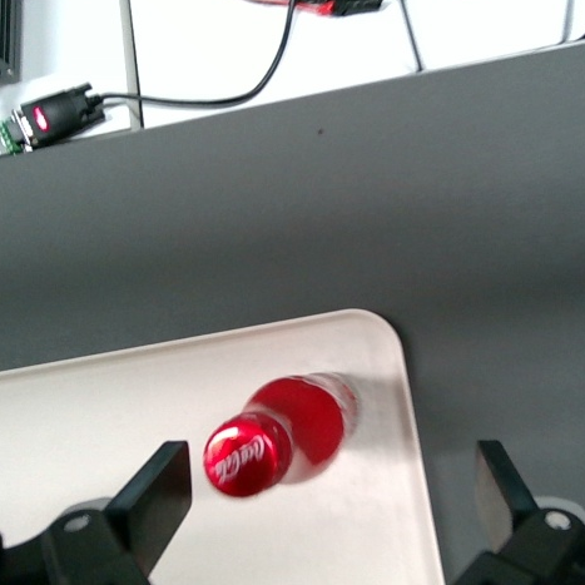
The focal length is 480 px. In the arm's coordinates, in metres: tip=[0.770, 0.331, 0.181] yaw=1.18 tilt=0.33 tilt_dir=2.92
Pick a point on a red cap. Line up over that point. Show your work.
Red cap: pixel (248, 454)
Spot straight below the gripper: (351, 424)
Gap right in the picture ≈ -0.028 m
Gap up in the picture ≈ -0.002 m
Picture right, in the arm's axes = (cos(yaw), sin(yaw)) = (cos(1.18), sin(1.18)) = (0.381, 0.925)
Picture up, in the arm's axes = (-sin(yaw), cos(yaw)) = (-0.925, 0.381)
Move = gap right · picture right + gap up · picture up = -0.028 · (0.381, 0.925) + (-0.002) · (-0.925, 0.381) = (-0.009, -0.027) m
Goal = tip + move = (0.770, 0.331) + (-0.009, -0.027) = (0.761, 0.304) m
Length of the move = √((-0.009)² + (-0.027)²) = 0.028 m
Lined up to begin with (within 0.02 m)? 0.028 ≥ 0.02, so no
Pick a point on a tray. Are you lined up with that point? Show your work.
Tray: pixel (78, 422)
Spot straight below the gripper: (351, 424)
Gap right in the picture ≈ -0.205 m
Gap up in the picture ≈ -0.006 m
Picture right, in the arm's axes = (cos(yaw), sin(yaw)) = (cos(1.18), sin(1.18)) = (0.381, 0.925)
Picture up, in the arm's axes = (-sin(yaw), cos(yaw)) = (-0.925, 0.381)
Move = gap right · picture right + gap up · picture up = -0.205 · (0.381, 0.925) + (-0.006) · (-0.925, 0.381) = (-0.073, -0.192) m
Goal = tip + move = (0.770, 0.331) + (-0.073, -0.192) = (0.697, 0.139) m
Length of the move = √((-0.073)² + (-0.192)²) = 0.205 m
Lined up (within 0.02 m)? 0.205 ≥ 0.02, so no
